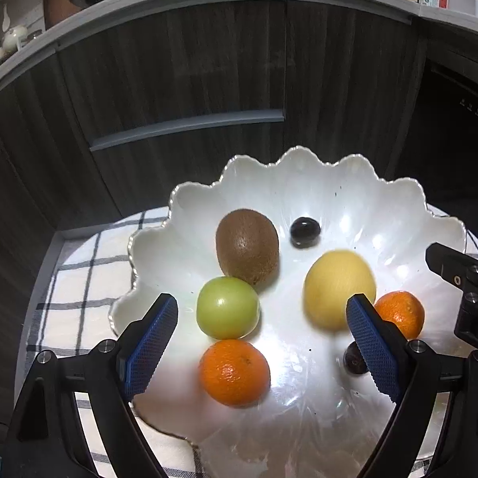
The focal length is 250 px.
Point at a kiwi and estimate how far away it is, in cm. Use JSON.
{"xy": [245, 235], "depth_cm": 18.3}
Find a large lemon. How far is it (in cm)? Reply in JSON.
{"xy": [339, 275], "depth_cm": 15.5}
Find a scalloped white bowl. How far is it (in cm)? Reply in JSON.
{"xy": [321, 419], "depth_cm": 13.6}
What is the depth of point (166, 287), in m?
0.181
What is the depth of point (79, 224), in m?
0.787
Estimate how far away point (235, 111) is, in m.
0.593
